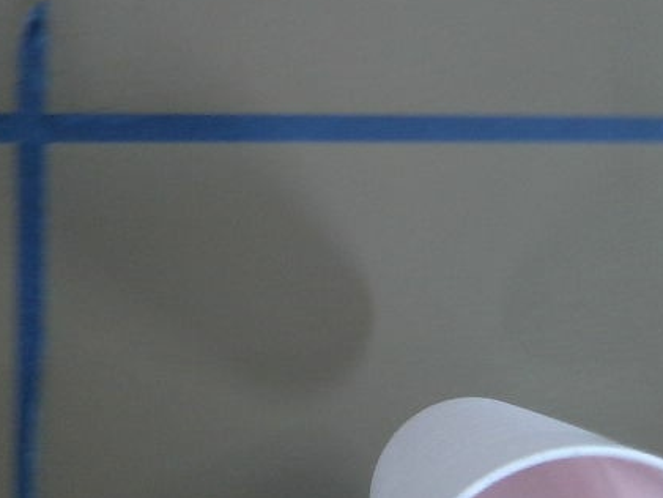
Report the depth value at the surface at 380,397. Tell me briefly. Depth: 284 mm.
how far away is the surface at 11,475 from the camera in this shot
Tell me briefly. Estimated at 267 mm.
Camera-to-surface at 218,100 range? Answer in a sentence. I'd estimate 259 mm.
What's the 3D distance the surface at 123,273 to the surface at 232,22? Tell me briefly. About 97 mm.
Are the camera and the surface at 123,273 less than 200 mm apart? No
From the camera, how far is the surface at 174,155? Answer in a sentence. I'd say 259 mm.
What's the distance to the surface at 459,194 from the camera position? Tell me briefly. Close to 276 mm.
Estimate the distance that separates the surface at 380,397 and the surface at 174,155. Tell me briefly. roughly 119 mm
